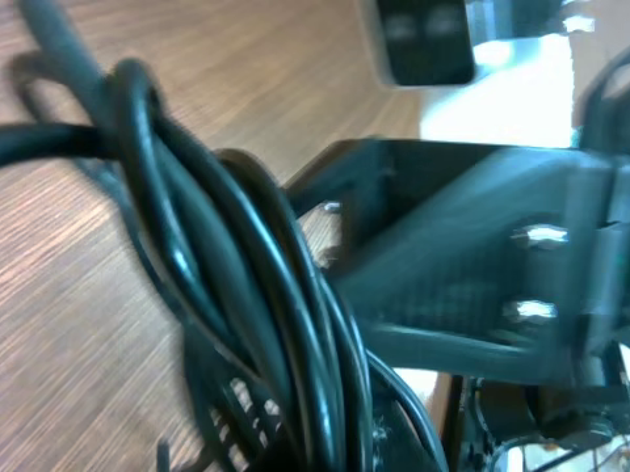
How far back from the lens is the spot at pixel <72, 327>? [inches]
10 in.

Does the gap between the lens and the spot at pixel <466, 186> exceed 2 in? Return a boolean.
True

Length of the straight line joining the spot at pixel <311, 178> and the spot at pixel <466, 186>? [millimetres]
53 mm.

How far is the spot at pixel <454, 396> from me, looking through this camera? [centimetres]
42 cm.

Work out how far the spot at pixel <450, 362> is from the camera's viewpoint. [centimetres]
11 cm.

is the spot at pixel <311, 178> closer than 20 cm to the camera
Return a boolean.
True

